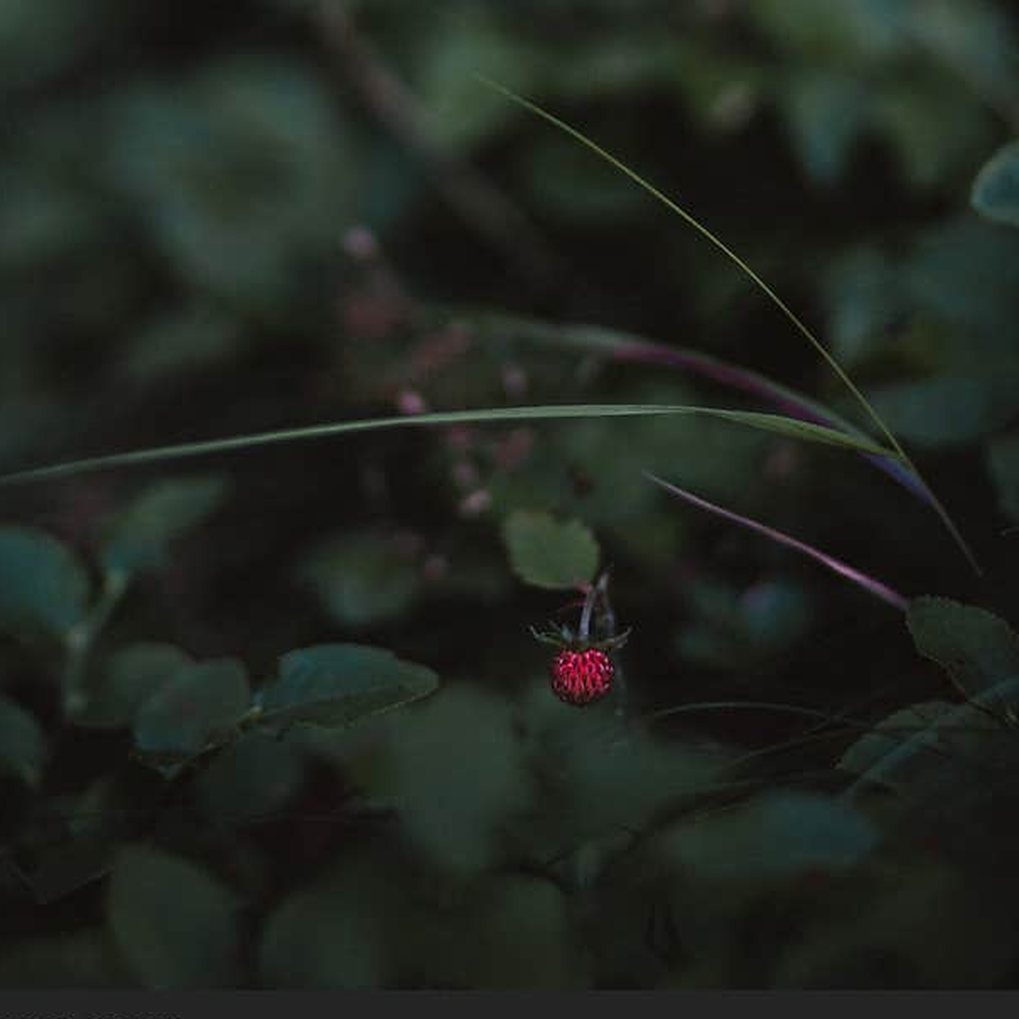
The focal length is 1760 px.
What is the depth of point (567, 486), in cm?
36.6
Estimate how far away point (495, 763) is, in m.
0.247
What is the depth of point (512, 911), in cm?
24.8
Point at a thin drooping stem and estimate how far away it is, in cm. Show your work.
Pixel: (758, 284)
Endpoints: (478, 78), (981, 567)
Span in the image = √((981 - 478)² + (567 - 78)²) = 702 px
True span ≈ 11.7 cm
Depth = focal length × true span / span in the image = 1760 × 11.7 / 702 = 29.3 cm
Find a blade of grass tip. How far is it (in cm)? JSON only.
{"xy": [454, 419], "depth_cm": 28.6}
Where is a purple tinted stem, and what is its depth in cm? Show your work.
Pixel: (792, 542)
Endpoints: (643, 474), (906, 603)
Span in the image = √((906 - 643)² + (603 - 474)²) = 293 px
True span ≈ 5.0 cm
Depth = focal length × true span / span in the image = 1760 × 5.0 / 293 = 30.0 cm
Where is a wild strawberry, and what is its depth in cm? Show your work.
Pixel: (584, 652)
Endpoints: (572, 704), (603, 574)
Span in the image = √((603 - 572)² + (704 - 574)²) = 134 px
True span ≈ 2.2 cm
Depth = focal length × true span / span in the image = 1760 × 2.2 / 134 = 28.9 cm
